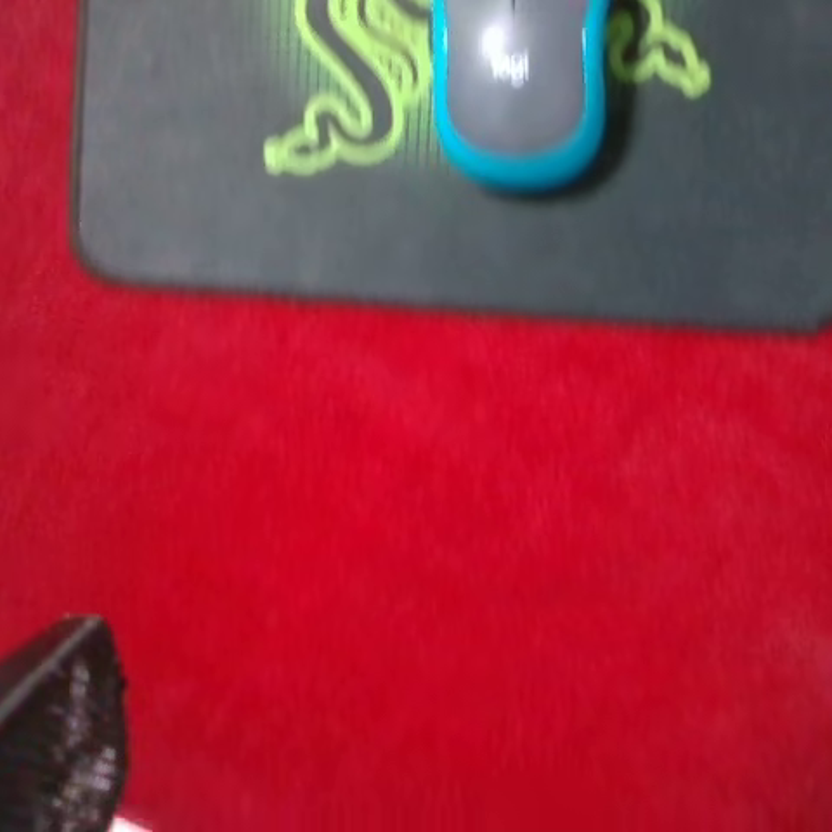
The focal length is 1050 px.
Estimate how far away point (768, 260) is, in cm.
35.7
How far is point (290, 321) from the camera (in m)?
0.38
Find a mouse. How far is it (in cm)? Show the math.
Pixel: (517, 65)
Edges: (435, 95), (605, 95)
Size in the image = 605 − 435 = 170 px
Physical size ≈ 5.3 cm
Distance from the camera = focal length × physical size / size in the image = 1050 × 5.3 / 170 = 32.7 cm
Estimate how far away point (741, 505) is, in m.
0.37
